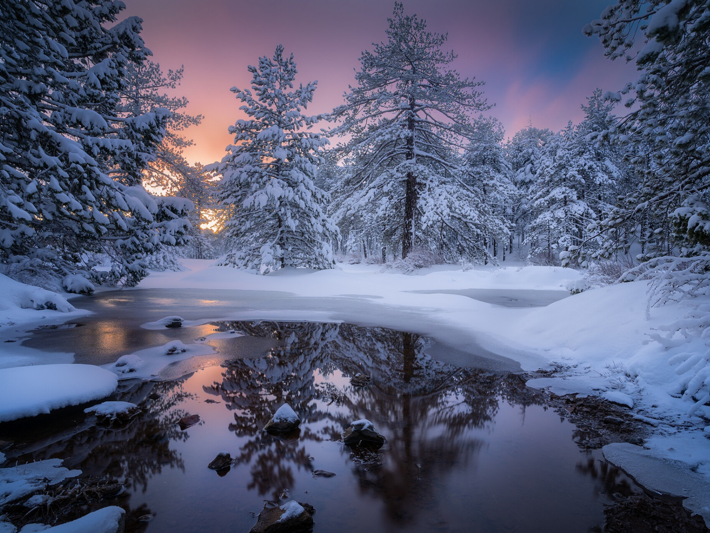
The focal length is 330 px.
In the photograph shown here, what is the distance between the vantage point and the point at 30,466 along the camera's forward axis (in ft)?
8.93

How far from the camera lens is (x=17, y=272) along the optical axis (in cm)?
968

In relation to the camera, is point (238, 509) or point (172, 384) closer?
point (238, 509)

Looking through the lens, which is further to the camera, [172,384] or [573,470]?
[172,384]

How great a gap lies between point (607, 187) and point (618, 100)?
2475 cm

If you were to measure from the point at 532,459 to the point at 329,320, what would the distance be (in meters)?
6.10

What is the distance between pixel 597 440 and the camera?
2929mm

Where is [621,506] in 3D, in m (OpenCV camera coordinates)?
(1.82, 1.63, 2.13)

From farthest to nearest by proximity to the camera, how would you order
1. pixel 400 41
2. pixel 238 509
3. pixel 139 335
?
pixel 400 41 > pixel 139 335 > pixel 238 509

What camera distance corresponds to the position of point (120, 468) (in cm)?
273

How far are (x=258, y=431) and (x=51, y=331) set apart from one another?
6288 mm

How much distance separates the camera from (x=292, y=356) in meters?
5.63

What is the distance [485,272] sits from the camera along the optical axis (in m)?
16.8

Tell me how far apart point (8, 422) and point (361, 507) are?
11.9 ft

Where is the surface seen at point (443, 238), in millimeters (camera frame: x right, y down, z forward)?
(5035, -1577, 18098)

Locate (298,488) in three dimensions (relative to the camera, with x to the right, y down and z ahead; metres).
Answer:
(-0.41, 1.65, 2.48)

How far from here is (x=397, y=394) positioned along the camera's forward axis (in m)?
4.12

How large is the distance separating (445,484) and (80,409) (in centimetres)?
392

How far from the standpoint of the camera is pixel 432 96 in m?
16.0

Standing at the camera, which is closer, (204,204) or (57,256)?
(57,256)

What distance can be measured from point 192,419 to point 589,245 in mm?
22212

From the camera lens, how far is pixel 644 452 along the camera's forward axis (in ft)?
8.70

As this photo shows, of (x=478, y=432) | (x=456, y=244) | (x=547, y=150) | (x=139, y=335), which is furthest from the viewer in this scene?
(x=547, y=150)
